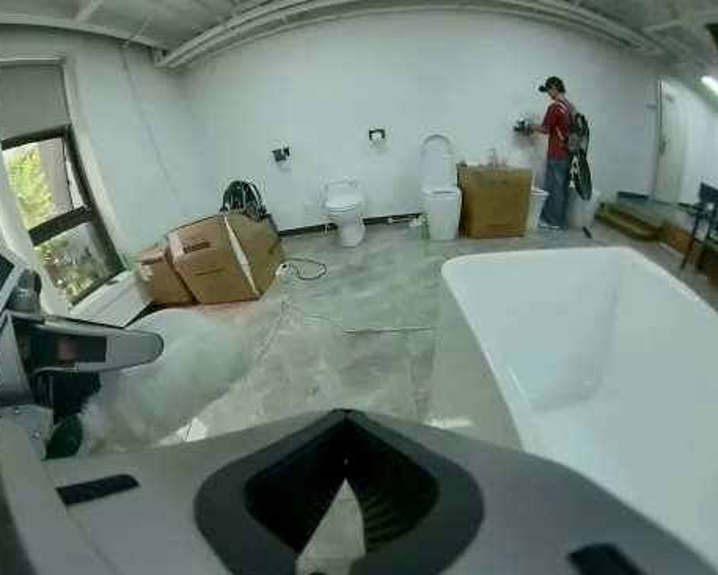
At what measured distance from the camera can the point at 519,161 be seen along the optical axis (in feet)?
7.20

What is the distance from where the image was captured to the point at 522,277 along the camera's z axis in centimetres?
55.9

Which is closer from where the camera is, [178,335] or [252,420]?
[178,335]

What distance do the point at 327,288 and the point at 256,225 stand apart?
0.79 m

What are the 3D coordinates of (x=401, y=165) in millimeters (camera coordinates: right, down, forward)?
(487, -1376, 2523)

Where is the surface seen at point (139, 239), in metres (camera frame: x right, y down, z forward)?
(-1.977, -0.459, 1.641)

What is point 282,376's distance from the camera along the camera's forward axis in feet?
3.39

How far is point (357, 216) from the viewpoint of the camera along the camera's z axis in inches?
87.92

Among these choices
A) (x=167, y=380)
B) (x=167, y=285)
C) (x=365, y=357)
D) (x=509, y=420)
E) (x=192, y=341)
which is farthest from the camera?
(x=167, y=285)

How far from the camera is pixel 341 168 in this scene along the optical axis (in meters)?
2.58

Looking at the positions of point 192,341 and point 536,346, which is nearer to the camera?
point 192,341

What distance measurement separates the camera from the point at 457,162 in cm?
235.8

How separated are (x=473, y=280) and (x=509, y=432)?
399 mm

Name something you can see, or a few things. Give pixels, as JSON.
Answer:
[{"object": "white bathtub", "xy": [624, 355]}]

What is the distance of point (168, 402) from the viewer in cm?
15.6

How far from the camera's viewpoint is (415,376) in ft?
3.12

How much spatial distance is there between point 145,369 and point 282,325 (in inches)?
50.14

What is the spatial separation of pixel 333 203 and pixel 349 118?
1059mm
